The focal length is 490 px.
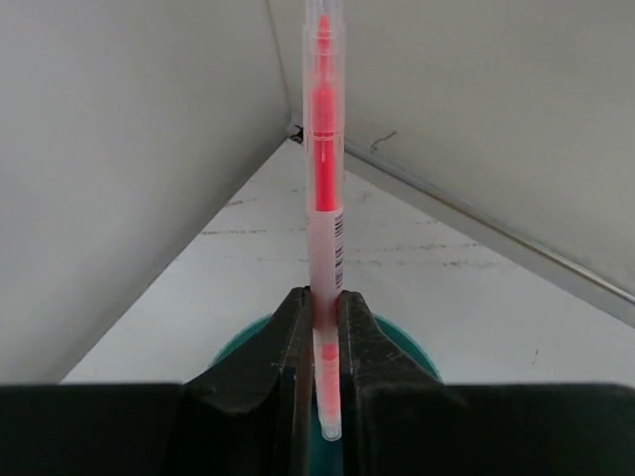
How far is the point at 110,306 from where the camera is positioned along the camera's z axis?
16.50 inches

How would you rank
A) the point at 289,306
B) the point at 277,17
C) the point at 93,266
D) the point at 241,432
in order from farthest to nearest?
the point at 277,17
the point at 93,266
the point at 289,306
the point at 241,432

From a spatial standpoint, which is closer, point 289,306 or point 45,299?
point 289,306

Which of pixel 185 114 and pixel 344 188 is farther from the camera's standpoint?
pixel 344 188

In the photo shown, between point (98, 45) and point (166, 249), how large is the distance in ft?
0.647

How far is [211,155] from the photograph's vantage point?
17.70 inches

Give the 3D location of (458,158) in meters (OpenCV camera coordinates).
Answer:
(0.123, -0.069, 0.416)

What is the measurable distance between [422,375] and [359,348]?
1.6cm

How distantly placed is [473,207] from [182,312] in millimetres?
276

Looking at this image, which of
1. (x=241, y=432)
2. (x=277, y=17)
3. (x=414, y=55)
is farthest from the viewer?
(x=277, y=17)

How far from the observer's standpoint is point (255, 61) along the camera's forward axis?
1.436ft

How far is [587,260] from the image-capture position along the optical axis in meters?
0.404

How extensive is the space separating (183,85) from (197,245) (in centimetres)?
13.4

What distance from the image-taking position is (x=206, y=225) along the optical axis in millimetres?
482

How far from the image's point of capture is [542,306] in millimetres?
385

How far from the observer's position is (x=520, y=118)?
0.341m

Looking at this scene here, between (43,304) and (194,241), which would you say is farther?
(194,241)

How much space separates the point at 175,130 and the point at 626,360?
400 millimetres

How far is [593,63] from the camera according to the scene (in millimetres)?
275

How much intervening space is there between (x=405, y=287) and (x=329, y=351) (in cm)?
27.5

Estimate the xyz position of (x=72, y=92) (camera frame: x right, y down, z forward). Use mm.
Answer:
(-149, -89, 304)

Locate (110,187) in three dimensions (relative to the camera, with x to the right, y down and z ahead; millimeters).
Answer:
(-152, -37, 367)

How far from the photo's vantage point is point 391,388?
3.4cm
